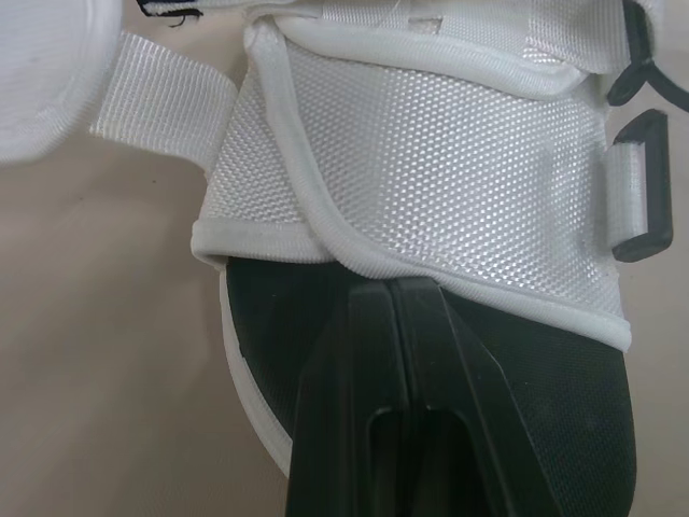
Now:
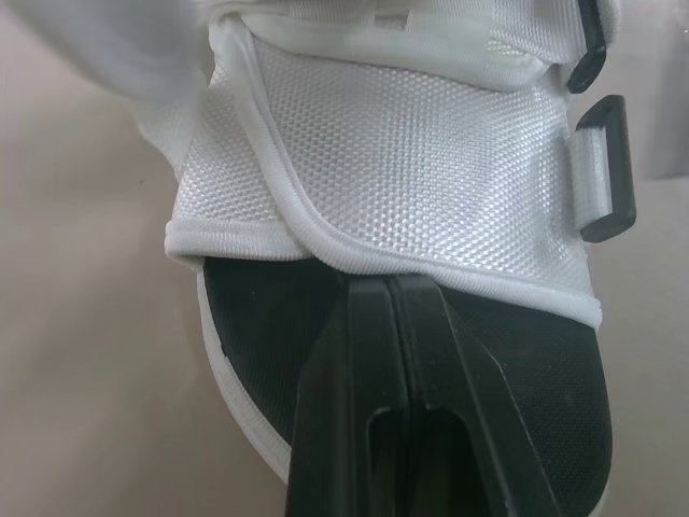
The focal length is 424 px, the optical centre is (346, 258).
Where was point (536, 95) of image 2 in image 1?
[573, 106]
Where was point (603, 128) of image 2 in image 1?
[642, 144]
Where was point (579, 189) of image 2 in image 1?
[613, 202]
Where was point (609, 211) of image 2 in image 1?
[644, 231]
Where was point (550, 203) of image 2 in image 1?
[581, 218]
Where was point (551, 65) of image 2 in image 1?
[589, 75]
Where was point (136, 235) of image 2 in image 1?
[161, 235]
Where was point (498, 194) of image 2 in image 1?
[526, 207]
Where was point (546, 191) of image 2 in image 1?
[578, 206]
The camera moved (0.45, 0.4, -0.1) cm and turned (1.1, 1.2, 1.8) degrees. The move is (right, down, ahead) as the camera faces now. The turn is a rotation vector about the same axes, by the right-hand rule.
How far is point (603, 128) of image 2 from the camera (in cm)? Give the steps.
Same point in image 1: (642, 144)
Lens distortion: small
Without the rotation = (642, 144) rotated by (-1.1, -1.2, -1.8) degrees = (624, 145)
Parallax in x = 624 - 603 = 21 px
Pixels from centre = 624 - 346 = 278 px
Depth = (focal length * move right - pixels from centre * move ahead) / parallax = (424 * 0.45 - 278 * (-0.1)) / 21 = (190.8 - (-27.8)) / 21 = 218.6 / 21 = 10.4 cm
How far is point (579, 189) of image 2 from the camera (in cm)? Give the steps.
Same point in image 1: (613, 202)
Lens distortion: small
Without the rotation = (613, 202) rotated by (-1.1, -1.2, -1.8) degrees = (598, 203)
Parallax in x = 598 - 579 = 19 px
Pixels from centre = 598 - 346 = 252 px
Depth = (focal length * move right - pixels from centre * move ahead) / parallax = (424 * 0.45 - 252 * (-0.1)) / 19 = (190.8 - (-25.2)) / 19 = 216 / 19 = 11.4 cm
